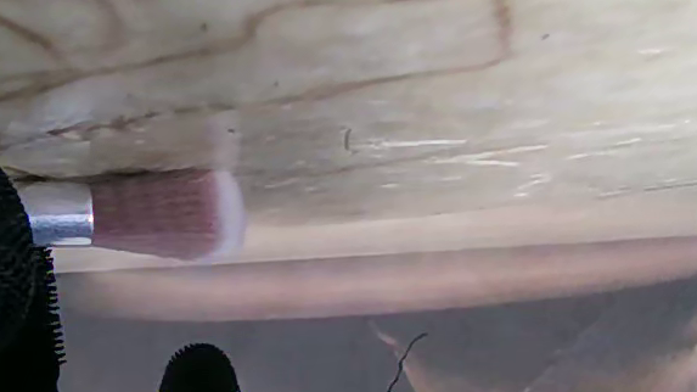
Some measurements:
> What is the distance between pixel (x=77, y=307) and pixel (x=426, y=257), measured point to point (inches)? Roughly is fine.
8
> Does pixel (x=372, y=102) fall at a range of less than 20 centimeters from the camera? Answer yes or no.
yes
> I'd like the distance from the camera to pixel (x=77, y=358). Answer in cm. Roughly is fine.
37
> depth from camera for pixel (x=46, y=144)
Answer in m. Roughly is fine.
0.09
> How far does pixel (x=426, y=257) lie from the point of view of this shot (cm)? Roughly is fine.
39
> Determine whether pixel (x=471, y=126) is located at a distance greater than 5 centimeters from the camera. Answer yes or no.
yes
